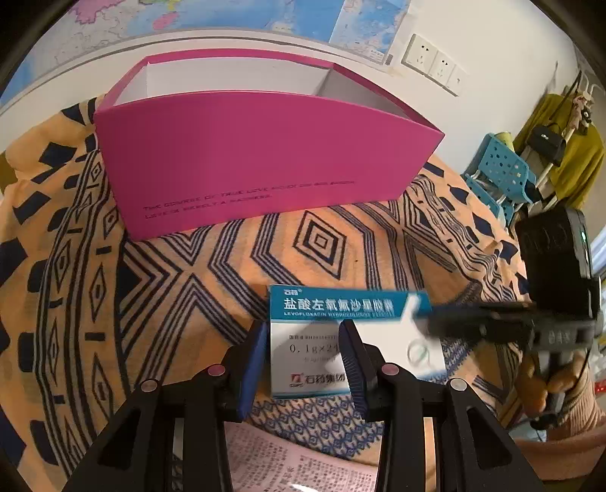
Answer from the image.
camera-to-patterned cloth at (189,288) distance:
5.4 in
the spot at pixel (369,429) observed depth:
4.5 in
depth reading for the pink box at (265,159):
5.5 in
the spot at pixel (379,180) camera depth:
8.5 in
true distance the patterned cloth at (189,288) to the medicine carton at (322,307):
3.3 in
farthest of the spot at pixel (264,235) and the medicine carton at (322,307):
The spot at pixel (264,235)
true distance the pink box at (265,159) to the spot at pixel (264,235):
2.4 in
